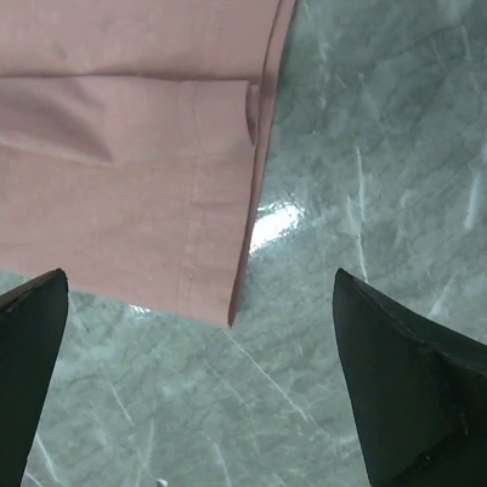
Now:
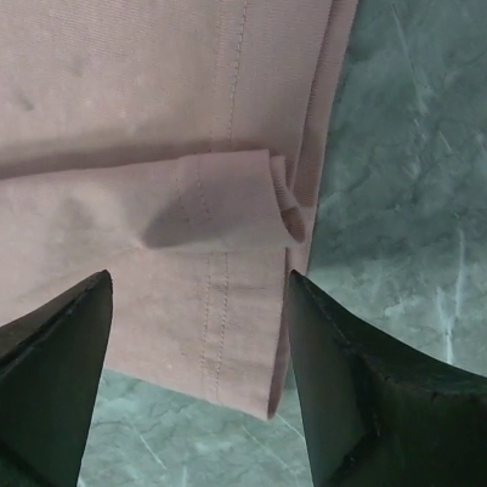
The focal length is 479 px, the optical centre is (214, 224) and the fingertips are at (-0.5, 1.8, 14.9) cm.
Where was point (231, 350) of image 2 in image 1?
[203, 258]
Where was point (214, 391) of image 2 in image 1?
[186, 297]
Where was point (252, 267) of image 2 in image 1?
[226, 186]
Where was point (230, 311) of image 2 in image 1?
[205, 225]
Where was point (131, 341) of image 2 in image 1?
[119, 259]
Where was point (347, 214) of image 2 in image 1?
[281, 140]
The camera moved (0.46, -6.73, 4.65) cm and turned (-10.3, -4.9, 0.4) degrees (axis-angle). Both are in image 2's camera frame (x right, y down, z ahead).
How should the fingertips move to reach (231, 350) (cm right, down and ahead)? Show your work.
Same point in image 1: (203, 258)
Lens distortion: small
Corrected for the turn = (203, 258) rotated by (10.3, 4.9, -0.4) degrees = (244, 171)
Disparity in y = 171 - 350 = -179 px
Pixels from centre = 171 - 224 = -53 px
Depth = (focal length * move down - pixels from centre * move ahead) / disparity = (479 * (-6.73) - (-53) * 4.65) / (-179) = (-3223.67 - (-246.45)) / (-179) = -2977.22 / (-179) = 16.6 cm
Right of the camera = (x - centre x) * depth / focal length = (231 - 214) * 16.6 / 479 = 0.6 cm
Down from the camera = (y - centre y) * depth / focal length = (350 - 224) * 16.6 / 479 = 4.4 cm
Offset = (right, down, depth) - fingertips = (0.6, 4.4, 16.6) - (-0.5, 1.8, 14.9) = (1.1, 2.6, 1.7) cm
Is that point where the fingertips would close? no
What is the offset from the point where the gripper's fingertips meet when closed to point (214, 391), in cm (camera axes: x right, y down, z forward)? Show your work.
Same point in image 1: (186, 297)
Lens distortion: small
Corrected for the turn = (186, 297) rotated by (10.3, 4.9, -0.4) degrees = (227, 210)
Disparity in y = 210 - 391 = -181 px
Pixels from centre = 210 - 224 = -14 px
Depth = (focal length * move down - pixels from centre * move ahead) / disparity = (479 * (-6.73) - (-14) * 4.65) / (-181) = (-3223.67 - (-65.1)) / (-181) = -3158.57 / (-181) = 17.5 cm
Right of the camera = (x - centre x) * depth / focal length = (214 - 214) * 17.5 / 479 = 0.0 cm
Down from the camera = (y - centre y) * depth / focal length = (391 - 224) * 17.5 / 479 = 6.1 cm
Offset = (right, down, depth) - fingertips = (0.0, 6.1, 17.5) - (-0.5, 1.8, 14.9) = (0.5, 4.3, 2.6) cm
Is that point where the fingertips would close? no
